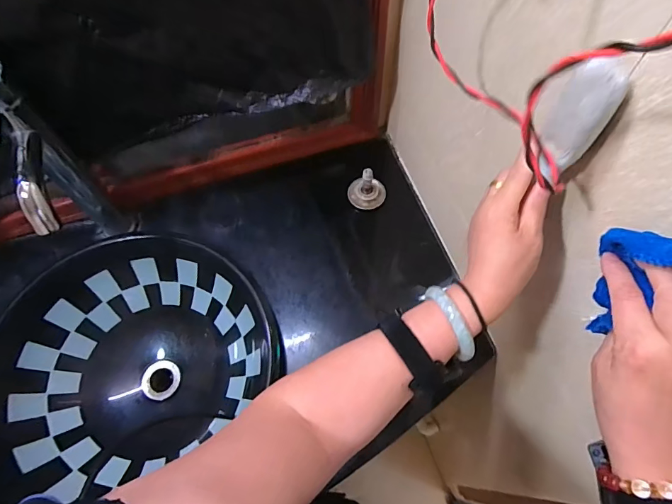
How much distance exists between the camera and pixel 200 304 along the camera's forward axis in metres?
0.69

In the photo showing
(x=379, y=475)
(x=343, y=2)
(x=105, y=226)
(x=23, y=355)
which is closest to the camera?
(x=343, y=2)

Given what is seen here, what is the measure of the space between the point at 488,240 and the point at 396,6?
0.40 meters

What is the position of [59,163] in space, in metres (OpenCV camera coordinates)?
(-0.384, -0.122, 0.580)

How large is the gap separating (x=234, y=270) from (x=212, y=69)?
283mm

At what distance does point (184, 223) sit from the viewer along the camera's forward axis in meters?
0.71

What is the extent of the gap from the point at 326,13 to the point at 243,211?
34.6 cm

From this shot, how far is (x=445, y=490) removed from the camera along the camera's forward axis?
1.17 m

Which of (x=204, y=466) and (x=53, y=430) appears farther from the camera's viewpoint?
(x=53, y=430)

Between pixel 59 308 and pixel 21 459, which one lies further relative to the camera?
pixel 59 308

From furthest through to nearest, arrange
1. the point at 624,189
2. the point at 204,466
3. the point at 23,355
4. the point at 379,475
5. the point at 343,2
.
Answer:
1. the point at 379,475
2. the point at 23,355
3. the point at 343,2
4. the point at 624,189
5. the point at 204,466

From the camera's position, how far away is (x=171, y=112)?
24.41 inches

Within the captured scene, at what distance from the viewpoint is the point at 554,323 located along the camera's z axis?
17.75 inches

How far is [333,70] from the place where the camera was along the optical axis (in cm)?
58.1

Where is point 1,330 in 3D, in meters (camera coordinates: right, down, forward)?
(-0.479, 0.113, 0.600)

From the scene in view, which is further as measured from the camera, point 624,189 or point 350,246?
point 350,246

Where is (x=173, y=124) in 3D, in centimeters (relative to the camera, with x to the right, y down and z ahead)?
(-25.0, -19.6, 63.7)

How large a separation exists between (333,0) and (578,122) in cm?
34.7

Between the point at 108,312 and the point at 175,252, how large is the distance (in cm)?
16.0

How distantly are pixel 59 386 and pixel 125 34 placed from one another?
0.51 meters

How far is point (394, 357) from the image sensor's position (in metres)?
0.34

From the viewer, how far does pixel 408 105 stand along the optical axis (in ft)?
2.19

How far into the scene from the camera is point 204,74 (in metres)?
0.57
